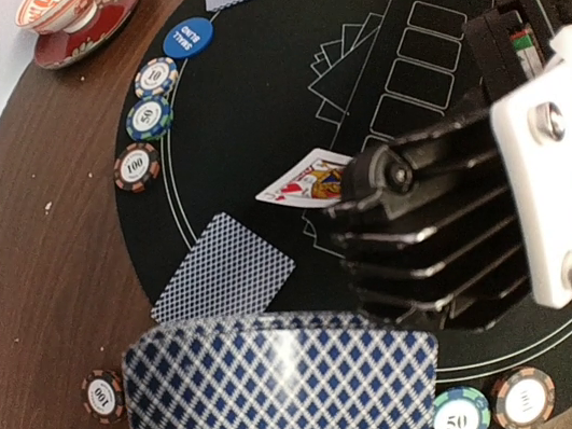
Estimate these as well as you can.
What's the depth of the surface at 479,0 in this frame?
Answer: About 24.9 cm.
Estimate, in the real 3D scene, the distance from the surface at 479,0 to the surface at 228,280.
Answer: About 30.9 cm.
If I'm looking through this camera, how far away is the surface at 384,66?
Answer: About 24.7 cm.
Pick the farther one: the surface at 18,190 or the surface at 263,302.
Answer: The surface at 18,190.
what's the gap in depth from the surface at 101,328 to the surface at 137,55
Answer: About 6.9 cm.
